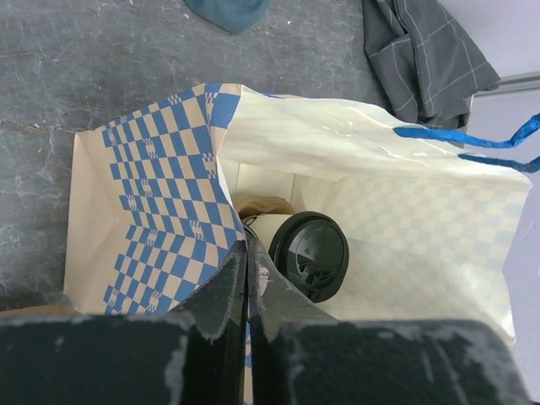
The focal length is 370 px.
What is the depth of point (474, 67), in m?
0.597
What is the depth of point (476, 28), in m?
0.646
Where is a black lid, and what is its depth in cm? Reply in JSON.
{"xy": [310, 244], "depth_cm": 33.5}
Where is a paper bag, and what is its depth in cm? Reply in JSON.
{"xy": [423, 206], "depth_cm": 33.4}
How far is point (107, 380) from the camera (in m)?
0.030
